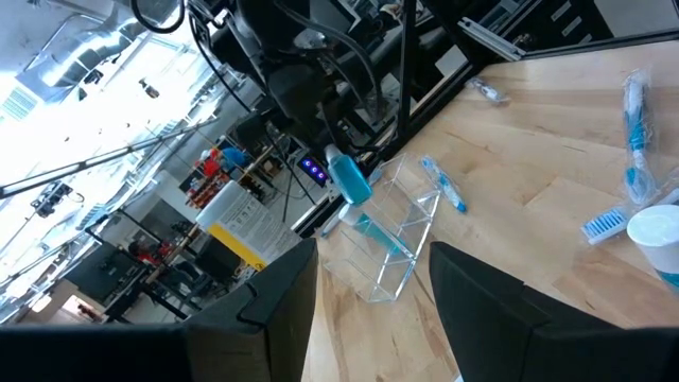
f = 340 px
From the fingertips, the nearer of the white cap located at (654, 223) and the toothbrush located at (449, 187) is the white cap.
